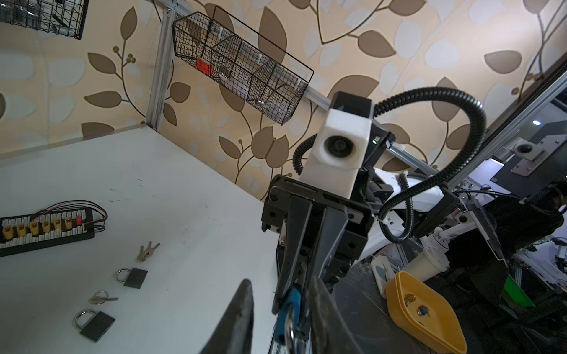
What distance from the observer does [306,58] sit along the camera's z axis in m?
0.615

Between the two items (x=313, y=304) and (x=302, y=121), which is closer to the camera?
(x=313, y=304)

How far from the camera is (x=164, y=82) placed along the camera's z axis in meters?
0.750

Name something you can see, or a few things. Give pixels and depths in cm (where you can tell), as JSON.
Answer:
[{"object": "dark padlock", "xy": [133, 277], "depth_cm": 38.8}, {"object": "ringed key", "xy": [101, 298], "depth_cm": 34.8}, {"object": "connector board", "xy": [46, 229]}]

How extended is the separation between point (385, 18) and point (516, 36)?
1.022 feet

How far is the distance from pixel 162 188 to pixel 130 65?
1.276 feet

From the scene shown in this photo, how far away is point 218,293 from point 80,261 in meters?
0.269

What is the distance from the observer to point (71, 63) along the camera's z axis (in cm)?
49.1

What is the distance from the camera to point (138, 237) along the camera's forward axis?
1.494ft

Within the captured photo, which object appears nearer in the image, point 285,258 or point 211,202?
point 285,258

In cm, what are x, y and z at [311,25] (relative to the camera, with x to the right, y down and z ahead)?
(8.6, -41.8, 58.2)

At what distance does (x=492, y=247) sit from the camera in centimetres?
54.6

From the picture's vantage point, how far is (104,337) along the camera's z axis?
1.045 feet

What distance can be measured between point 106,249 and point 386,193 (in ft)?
1.783

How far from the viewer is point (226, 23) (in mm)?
629

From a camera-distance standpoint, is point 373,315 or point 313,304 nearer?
point 313,304

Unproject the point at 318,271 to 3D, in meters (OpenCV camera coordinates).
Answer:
(0.024, 0.061, 0.135)

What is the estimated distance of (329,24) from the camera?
1.874ft
